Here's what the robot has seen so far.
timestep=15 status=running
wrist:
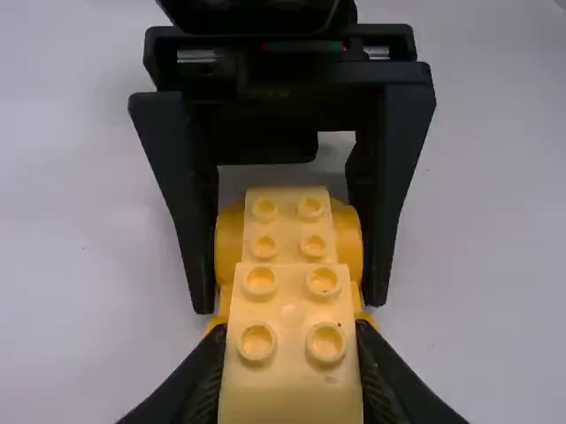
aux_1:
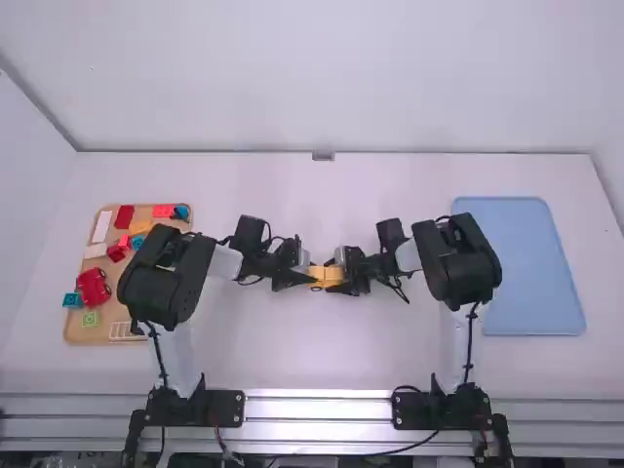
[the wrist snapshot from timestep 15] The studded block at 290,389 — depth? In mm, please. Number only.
76

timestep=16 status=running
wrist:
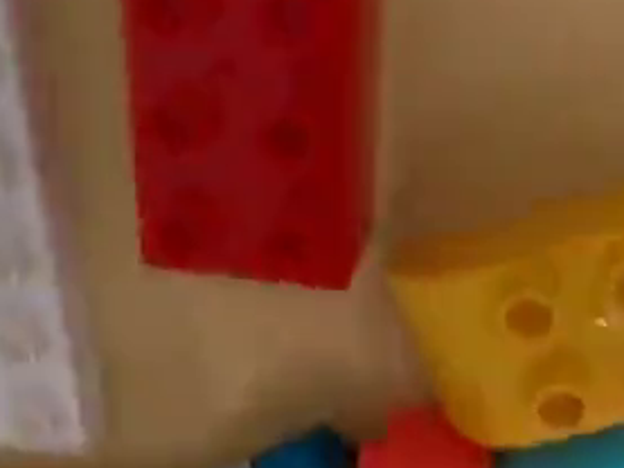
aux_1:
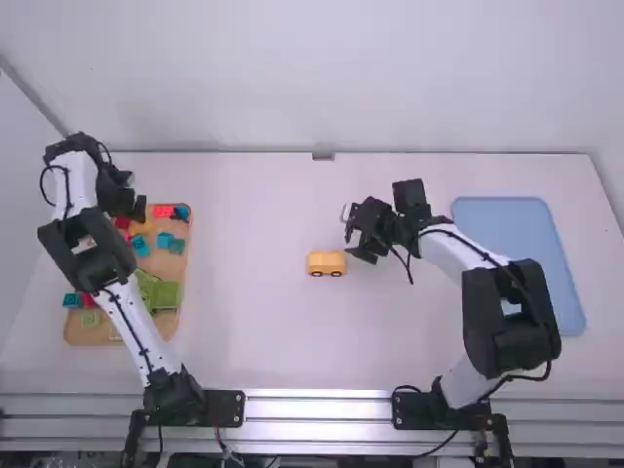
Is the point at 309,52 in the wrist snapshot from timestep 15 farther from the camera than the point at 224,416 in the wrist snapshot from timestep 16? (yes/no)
no

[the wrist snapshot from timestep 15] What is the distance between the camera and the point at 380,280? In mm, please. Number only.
126

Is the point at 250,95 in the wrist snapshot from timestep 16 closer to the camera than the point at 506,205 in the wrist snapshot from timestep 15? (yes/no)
yes

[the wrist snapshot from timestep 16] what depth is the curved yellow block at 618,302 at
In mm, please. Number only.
126

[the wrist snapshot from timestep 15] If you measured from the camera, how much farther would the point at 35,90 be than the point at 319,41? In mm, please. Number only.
124

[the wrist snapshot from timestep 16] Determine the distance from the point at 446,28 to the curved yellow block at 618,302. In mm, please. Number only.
50

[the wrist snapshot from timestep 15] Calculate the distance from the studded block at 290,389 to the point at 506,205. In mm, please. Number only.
162

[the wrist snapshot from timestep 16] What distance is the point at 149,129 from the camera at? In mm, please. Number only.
135

